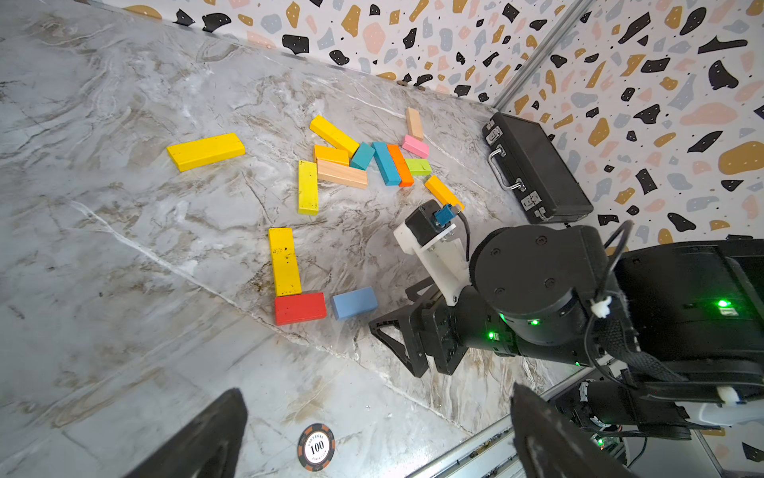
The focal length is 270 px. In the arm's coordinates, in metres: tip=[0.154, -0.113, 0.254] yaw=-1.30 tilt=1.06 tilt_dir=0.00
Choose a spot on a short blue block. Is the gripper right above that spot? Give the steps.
Short blue block: pixel (354, 302)
Spot straight below the gripper: (281, 411)
Offset right in the picture ≈ 0.071 m
Offset up in the picture ≈ 0.118 m
Picture right, in the arm's axes = (cos(yaw), sin(yaw)) = (cos(-1.30), sin(-1.30)) = (0.267, -0.964)
Picture up, in the arm's axes = (-sin(yaw), cos(yaw)) = (0.964, 0.267)
Move = offset right × picture right + offset up × picture up = 0.071 × (0.267, -0.964) + 0.118 × (0.964, 0.267) = (0.133, -0.037) m
New position = tip + move = (0.154, -0.113) + (0.133, -0.037) = (0.287, -0.150) m
Distance to move = √(0.133² + (-0.037)²) = 0.138 m
Lined up (within 0.02 m)? 0.138 ≥ 0.02, so no
